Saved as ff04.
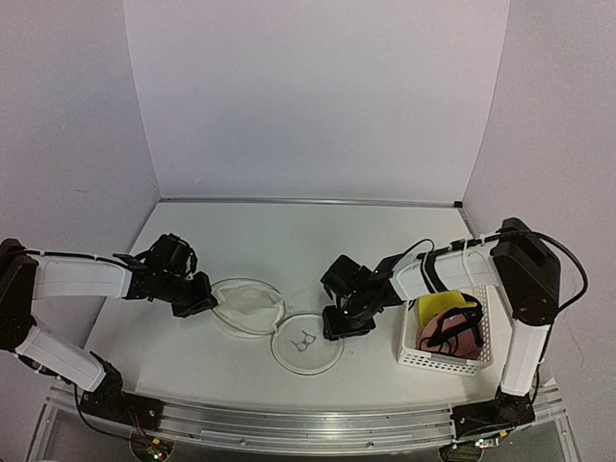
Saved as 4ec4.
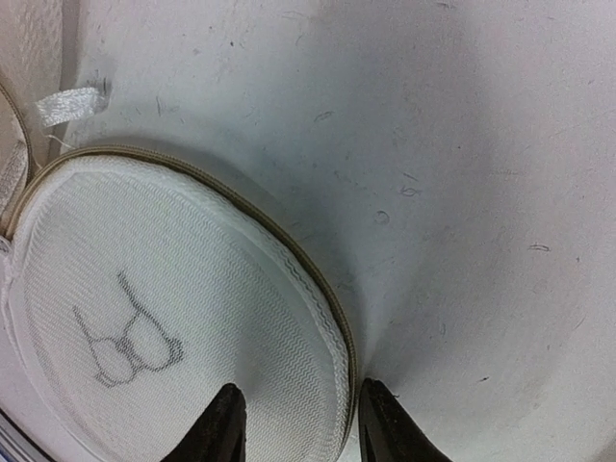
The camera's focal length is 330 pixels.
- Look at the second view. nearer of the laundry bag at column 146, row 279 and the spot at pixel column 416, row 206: The spot at pixel column 416, row 206
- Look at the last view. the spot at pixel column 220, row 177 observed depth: 9.3cm
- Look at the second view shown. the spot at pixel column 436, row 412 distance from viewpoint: 9.2cm
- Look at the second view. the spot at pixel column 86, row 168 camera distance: 9.9cm
